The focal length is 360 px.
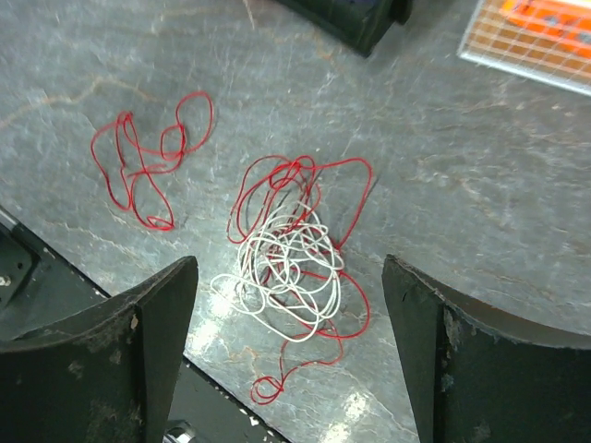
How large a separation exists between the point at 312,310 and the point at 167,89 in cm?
25.4

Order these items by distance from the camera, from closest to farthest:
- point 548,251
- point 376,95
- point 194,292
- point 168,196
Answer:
point 194,292
point 548,251
point 376,95
point 168,196

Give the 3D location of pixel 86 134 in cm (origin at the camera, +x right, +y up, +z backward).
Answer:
(-21.3, 9.0, -36.8)

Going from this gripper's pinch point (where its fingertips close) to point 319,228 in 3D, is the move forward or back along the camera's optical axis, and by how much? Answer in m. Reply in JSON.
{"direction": "forward", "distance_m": 0.152}

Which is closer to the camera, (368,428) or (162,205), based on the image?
(368,428)

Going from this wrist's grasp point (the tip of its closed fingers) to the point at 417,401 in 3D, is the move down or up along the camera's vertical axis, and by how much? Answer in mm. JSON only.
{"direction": "down", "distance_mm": 37}

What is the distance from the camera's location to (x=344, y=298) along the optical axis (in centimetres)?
29.8

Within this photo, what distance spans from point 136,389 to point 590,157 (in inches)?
13.24

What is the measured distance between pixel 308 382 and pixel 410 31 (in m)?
0.312

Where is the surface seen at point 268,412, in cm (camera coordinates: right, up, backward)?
(-2.1, -15.9, -29.9)

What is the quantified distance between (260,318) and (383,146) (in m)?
0.180

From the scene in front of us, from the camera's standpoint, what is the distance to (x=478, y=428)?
3.02 inches

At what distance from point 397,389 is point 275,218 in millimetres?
170

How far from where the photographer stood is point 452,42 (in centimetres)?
30.4

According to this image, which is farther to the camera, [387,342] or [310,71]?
[310,71]

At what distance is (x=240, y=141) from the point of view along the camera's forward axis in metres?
0.332

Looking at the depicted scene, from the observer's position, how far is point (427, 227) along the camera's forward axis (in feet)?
0.955

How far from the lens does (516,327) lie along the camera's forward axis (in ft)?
0.250

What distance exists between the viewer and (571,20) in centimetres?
22.9

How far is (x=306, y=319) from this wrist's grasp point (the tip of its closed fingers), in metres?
0.165

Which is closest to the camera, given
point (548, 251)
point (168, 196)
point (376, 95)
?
point (548, 251)

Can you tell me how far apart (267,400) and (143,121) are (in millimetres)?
285

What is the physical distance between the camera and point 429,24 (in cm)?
31.0

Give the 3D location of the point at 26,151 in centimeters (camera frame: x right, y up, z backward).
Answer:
(-28.6, 7.5, -38.1)

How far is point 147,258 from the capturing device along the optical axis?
1.107ft

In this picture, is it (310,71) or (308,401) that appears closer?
(308,401)

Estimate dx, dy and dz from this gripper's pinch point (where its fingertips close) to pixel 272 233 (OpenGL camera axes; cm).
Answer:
(-1.6, 0.8, -16.4)
